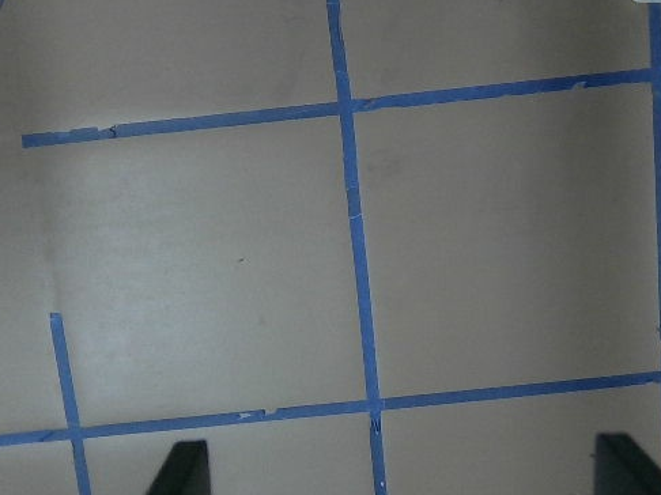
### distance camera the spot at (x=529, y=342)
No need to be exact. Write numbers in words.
fifty-one centimetres

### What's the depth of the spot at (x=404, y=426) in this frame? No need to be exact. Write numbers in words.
fifty-two centimetres

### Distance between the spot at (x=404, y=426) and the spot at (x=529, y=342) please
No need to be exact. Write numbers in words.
twelve centimetres

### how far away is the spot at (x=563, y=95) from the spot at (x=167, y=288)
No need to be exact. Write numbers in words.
thirty-four centimetres

